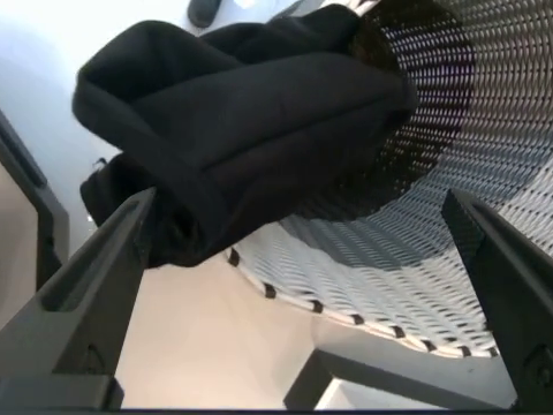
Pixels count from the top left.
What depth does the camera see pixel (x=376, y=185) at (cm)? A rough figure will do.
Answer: 59
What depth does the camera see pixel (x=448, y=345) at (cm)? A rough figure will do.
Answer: 27
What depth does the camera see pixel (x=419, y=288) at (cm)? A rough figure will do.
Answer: 35
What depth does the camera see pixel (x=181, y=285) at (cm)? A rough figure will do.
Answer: 63
